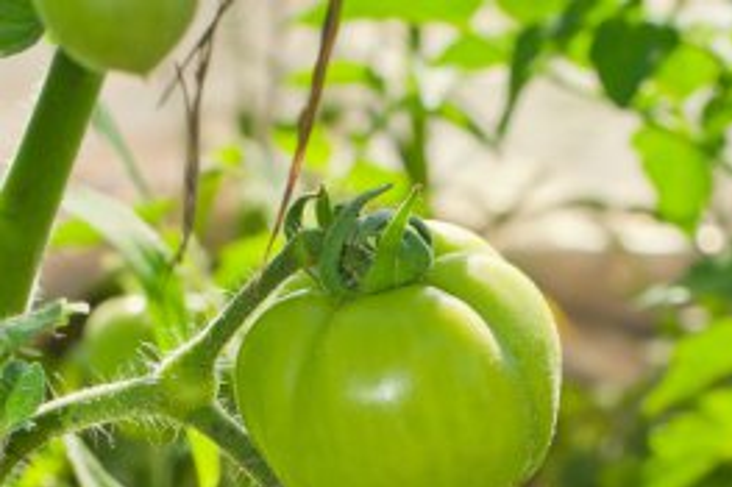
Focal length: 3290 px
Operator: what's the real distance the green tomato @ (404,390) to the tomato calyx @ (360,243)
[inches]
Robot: 1.6 in.
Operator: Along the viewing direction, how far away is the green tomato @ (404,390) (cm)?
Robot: 66.2 cm.
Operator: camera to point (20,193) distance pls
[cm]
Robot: 72.5 cm.
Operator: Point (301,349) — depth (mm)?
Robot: 674 mm.
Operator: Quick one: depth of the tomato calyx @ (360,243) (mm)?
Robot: 687 mm.
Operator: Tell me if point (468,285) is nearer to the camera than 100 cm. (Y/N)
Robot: Y.
